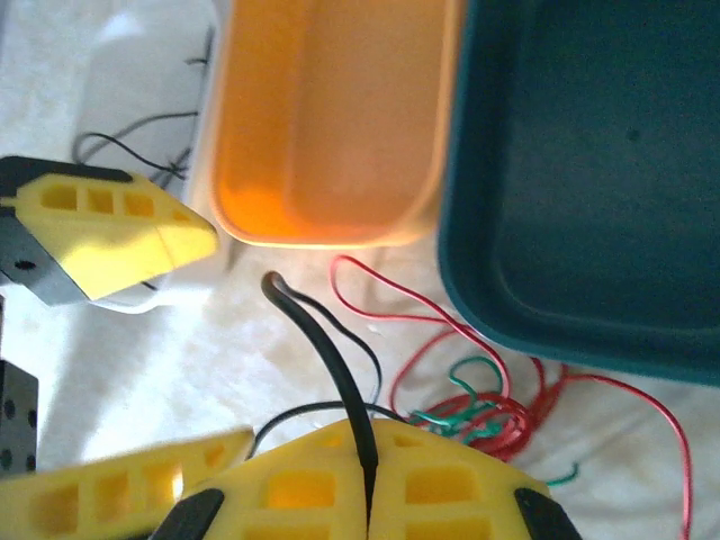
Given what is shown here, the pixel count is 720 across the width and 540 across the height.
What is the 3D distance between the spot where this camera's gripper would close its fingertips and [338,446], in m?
0.016

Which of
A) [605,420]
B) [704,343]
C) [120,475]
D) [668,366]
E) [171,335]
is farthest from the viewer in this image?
[171,335]

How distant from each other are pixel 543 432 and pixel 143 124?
0.426 metres

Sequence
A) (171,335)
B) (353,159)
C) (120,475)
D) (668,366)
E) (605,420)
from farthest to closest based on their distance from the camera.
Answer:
(171,335) > (353,159) > (605,420) > (668,366) > (120,475)

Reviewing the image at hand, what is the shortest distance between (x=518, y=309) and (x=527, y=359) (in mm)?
29

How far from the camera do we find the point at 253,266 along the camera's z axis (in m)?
0.353

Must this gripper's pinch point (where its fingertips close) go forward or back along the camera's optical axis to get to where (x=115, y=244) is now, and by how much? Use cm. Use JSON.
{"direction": "forward", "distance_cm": 6.4}

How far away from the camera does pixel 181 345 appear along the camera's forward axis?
381 mm

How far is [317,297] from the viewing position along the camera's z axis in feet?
1.059

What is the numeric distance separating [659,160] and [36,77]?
2.213 feet

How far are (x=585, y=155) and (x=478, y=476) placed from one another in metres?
0.232

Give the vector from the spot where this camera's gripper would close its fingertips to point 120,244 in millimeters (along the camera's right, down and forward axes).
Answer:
(-87, -46, 65)

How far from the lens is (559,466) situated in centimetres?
23.9

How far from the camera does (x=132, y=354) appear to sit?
0.409m

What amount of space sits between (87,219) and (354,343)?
19.3 cm

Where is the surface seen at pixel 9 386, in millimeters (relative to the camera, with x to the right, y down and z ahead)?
(-118, 37, 147)

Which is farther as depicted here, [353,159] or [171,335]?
[171,335]

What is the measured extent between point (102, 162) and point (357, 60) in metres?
0.249

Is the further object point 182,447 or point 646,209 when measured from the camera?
point 646,209

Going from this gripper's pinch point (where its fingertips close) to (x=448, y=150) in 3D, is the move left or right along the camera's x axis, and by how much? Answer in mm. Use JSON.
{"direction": "right", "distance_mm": 43}

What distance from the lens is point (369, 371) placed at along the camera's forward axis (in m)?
0.297

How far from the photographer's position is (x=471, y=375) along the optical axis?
26.6cm

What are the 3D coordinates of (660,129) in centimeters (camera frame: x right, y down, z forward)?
(15.9, -7.6, 23.1)

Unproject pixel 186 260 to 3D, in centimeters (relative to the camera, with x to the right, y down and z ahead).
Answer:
(-7.0, -0.6, 17.7)

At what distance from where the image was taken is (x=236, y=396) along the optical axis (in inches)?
13.67

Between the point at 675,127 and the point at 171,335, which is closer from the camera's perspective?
the point at 675,127

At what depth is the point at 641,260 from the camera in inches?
9.01
